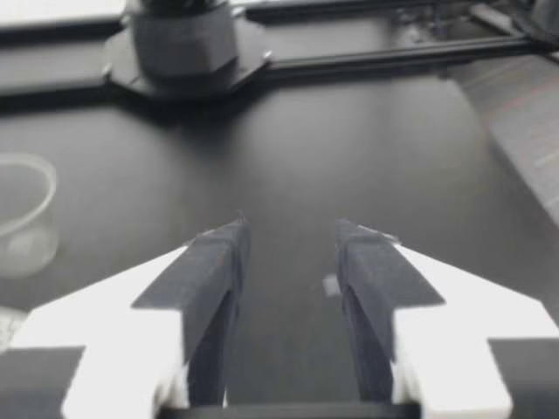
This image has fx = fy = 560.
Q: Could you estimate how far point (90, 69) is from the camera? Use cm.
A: Approx. 68.4 centimeters
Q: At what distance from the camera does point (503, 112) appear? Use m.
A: Approx. 1.851 meters
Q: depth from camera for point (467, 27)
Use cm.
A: Approx. 232.7 centimeters
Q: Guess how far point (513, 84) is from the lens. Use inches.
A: Approx. 77.5 inches
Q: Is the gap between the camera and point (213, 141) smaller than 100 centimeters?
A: Yes
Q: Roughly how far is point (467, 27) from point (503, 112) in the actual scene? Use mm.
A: Approx. 646 millimeters
